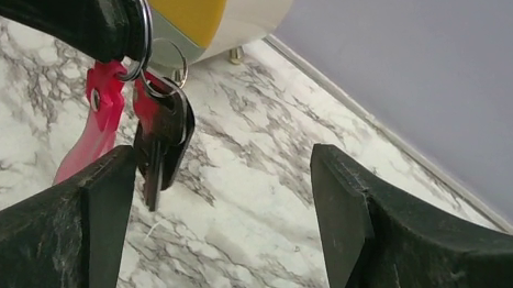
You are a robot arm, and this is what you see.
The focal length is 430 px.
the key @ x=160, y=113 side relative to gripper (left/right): Left
